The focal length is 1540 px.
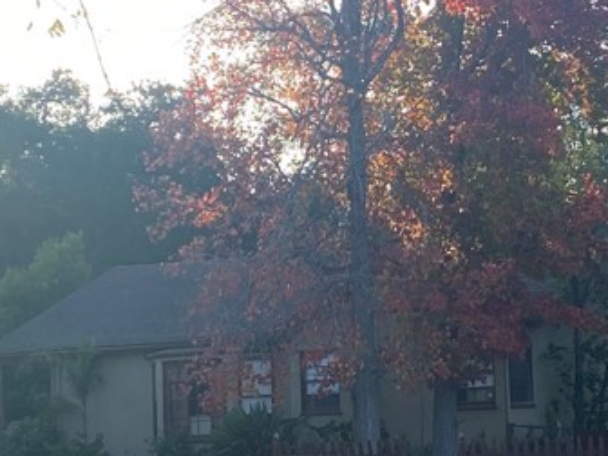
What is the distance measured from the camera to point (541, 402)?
30694 mm

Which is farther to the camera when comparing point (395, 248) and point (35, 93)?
point (35, 93)

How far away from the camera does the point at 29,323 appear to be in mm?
39589

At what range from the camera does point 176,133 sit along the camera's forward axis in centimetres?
2616

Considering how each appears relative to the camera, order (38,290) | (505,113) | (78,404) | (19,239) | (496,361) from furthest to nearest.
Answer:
(19,239) → (38,290) → (78,404) → (496,361) → (505,113)

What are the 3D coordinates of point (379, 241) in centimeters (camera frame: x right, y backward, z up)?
(123, -2518, -22)

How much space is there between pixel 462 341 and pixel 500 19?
17.4 ft

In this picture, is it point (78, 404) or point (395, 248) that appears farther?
point (78, 404)

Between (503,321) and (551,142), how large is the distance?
2961mm

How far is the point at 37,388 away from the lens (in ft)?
121

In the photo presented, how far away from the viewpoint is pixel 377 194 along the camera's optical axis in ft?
84.2

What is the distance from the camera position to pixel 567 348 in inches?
1209

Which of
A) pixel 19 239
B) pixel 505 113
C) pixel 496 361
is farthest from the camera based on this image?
pixel 19 239

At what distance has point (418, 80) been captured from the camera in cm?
2612

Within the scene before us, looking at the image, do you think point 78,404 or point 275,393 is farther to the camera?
point 78,404

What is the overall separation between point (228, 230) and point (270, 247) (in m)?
1.36

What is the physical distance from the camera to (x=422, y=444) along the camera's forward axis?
3125 cm

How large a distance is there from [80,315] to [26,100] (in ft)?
113

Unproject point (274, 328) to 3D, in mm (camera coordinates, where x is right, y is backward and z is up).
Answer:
(-482, -25192, -1632)

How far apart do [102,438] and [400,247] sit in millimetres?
12899

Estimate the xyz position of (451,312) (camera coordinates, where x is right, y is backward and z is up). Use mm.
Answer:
(2320, -24213, -1325)

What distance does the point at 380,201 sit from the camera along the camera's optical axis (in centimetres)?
2558

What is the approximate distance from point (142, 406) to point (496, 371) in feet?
28.8
